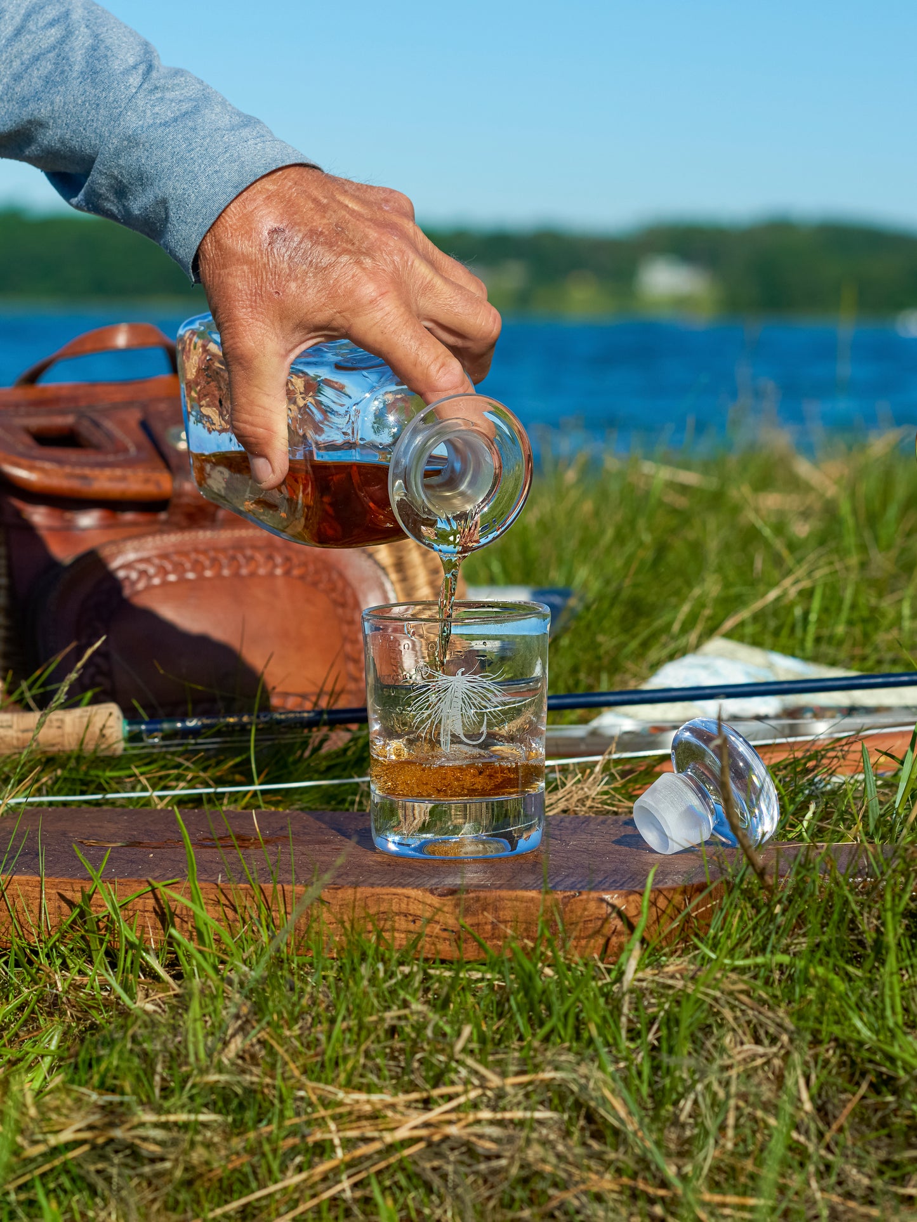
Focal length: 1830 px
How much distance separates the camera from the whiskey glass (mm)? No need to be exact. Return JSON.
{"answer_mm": 691}

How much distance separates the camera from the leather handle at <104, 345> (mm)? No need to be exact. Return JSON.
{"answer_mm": 1094}

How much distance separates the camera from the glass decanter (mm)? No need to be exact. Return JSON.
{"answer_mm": 750}

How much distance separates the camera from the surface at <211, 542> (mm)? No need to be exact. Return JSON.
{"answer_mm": 990}

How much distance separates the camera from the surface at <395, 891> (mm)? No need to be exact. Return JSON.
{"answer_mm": 683}

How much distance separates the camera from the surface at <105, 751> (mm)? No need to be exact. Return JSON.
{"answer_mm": 851}

